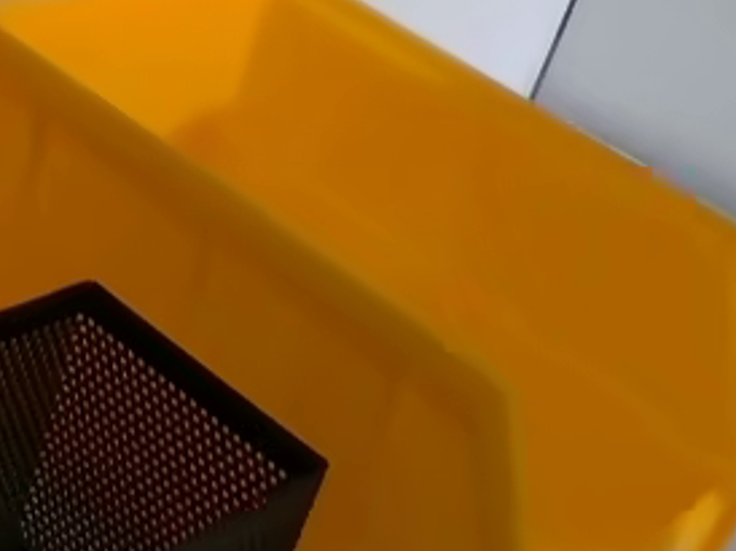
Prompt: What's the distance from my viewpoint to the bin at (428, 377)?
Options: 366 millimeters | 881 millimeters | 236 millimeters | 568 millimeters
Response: 366 millimeters

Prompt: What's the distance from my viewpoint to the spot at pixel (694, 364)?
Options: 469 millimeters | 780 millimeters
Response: 469 millimeters

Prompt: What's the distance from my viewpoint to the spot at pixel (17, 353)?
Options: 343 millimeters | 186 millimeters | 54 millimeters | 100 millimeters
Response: 343 millimeters

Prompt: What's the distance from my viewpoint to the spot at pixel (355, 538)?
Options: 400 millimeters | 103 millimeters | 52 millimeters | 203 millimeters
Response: 400 millimeters

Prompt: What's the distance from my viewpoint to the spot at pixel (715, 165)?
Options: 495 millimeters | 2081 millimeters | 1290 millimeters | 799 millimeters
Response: 799 millimeters

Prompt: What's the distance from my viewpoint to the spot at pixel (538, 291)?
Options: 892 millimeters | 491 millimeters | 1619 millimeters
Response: 491 millimeters

